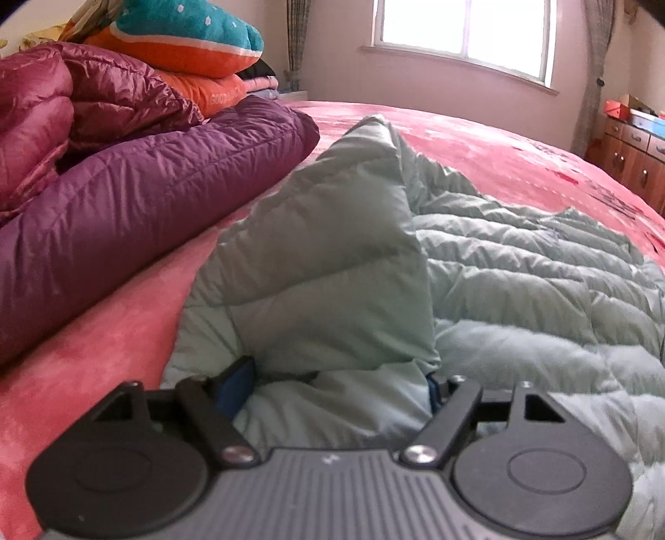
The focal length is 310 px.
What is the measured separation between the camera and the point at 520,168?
44.8 cm

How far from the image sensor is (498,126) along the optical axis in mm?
1678

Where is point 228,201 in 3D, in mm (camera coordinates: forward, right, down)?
(259, -91, -81)

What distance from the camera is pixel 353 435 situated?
9.9 centimetres

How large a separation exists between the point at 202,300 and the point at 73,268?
0.097 metres

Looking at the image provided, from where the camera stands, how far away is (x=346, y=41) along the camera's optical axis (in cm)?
162.2

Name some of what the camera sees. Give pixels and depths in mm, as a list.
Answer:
- pink bed (477, 145): 561 mm

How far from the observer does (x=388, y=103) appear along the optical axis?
72.13 inches

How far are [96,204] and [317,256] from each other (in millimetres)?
155

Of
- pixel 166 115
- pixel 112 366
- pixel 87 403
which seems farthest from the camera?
pixel 166 115

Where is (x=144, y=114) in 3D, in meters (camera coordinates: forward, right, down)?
(0.296, -0.238, -0.226)

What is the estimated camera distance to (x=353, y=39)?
5.254ft

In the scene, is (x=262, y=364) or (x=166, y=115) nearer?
(x=262, y=364)

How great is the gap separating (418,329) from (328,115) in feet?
2.703

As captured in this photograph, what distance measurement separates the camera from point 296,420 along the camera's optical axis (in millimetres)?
109

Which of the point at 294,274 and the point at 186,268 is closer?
the point at 294,274

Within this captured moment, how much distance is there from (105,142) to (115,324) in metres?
0.254

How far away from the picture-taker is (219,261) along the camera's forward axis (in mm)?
140
